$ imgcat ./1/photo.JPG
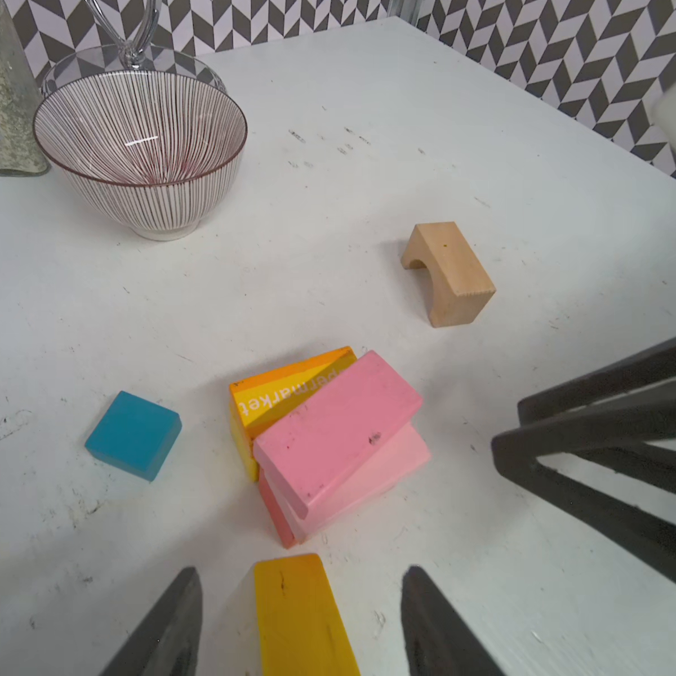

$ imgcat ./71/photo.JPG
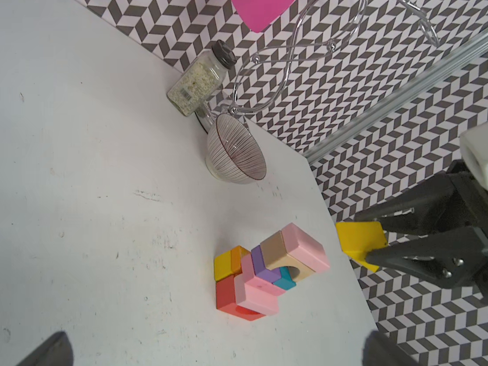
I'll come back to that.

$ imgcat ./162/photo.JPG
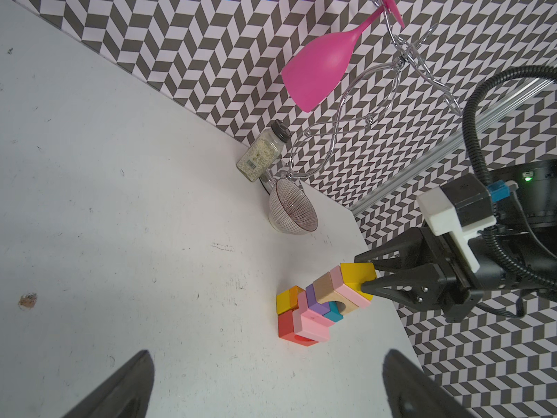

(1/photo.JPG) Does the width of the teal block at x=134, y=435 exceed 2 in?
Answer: no
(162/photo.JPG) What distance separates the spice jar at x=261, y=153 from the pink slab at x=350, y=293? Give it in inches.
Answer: It's about 11.2 in.
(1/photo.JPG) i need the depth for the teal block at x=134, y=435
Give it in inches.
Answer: Maybe 6.7 in.
